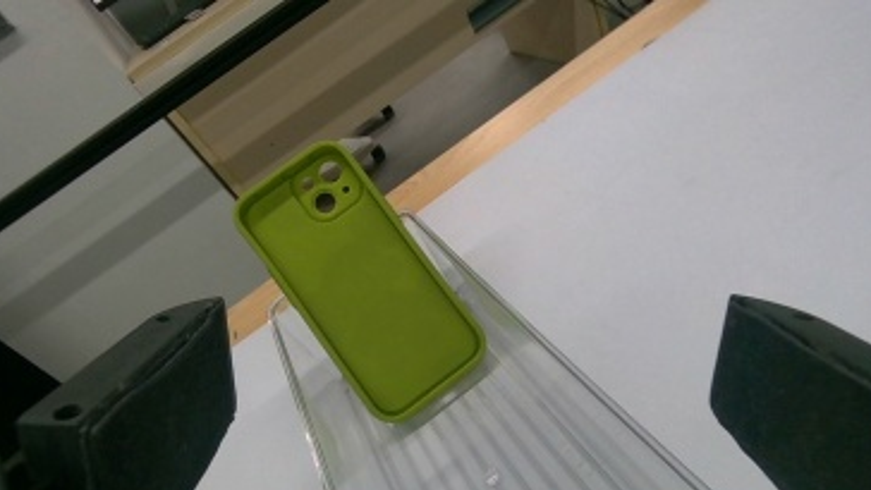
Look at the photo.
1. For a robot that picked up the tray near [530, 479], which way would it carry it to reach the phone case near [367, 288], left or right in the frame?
left
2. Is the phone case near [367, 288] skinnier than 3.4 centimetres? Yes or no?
no
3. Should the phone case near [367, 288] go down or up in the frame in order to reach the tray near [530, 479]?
down
